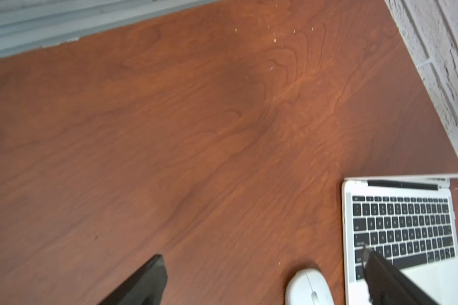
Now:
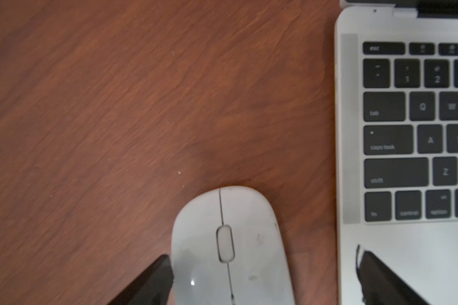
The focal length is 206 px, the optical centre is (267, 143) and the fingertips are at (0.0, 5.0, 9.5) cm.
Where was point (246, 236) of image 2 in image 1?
[322, 296]
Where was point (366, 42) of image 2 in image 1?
[353, 196]
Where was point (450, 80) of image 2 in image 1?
[378, 212]
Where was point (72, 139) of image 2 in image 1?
[226, 248]
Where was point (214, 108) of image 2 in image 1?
[295, 225]
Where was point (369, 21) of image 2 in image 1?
[354, 187]
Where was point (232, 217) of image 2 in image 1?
[315, 286]
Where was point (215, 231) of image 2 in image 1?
[311, 295]
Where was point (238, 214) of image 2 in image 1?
[316, 285]
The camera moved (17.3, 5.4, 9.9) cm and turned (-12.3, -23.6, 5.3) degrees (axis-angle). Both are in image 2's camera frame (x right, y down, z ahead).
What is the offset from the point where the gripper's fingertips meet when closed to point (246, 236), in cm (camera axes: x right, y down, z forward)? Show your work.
Same point in image 1: (322, 296)
Lens distortion: small
With the camera's turn undone = (322, 296) rotated by (12.3, 23.6, -5.3) degrees = (429, 251)
Shift in x = 429 - 246 = 183 px
Pixels from centre = 429 - 267 = 162 px
Depth = (focal length * move right - pixels from centre * move ahead) / shift = (206 * 17.3 - 162 * 9.9) / 183 = (3563.8 - 1603.8) / 183 = 1960 / 183 = 10.7 cm
Right of the camera: about -1.1 cm
Down from the camera: about 4.5 cm
Offset = (right, down, depth) - fingertips = (-1.1, 4.5, 10.7) - (0.0, 5.0, 9.5) = (-1.1, -0.5, 1.2) cm
Would the fingertips close on that exact spot? maybe
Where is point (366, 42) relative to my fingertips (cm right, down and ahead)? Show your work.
Same point in image 1: (353, 196)
Lens distortion: small
With the camera's turn undone = (353, 196) rotated by (12.3, 23.6, -5.3) degrees = (481, 145)
Shift in x = 481 - 366 = 115 px
Pixels from centre = 481 - 267 = 214 px
Depth = (focal length * move right - pixels from centre * move ahead) / shift = (206 * 17.3 - 214 * 9.9) / 115 = (3563.8 - 2118.6) / 115 = 1445.2 / 115 = 12.6 cm
Right of the camera: about 6.1 cm
Down from the camera: about -5.8 cm
Offset = (right, down, depth) - fingertips = (6.1, -5.8, 12.6) - (0.0, 5.0, 9.5) = (6.1, -10.8, 3.1) cm
Would the fingertips close on that exact spot? no
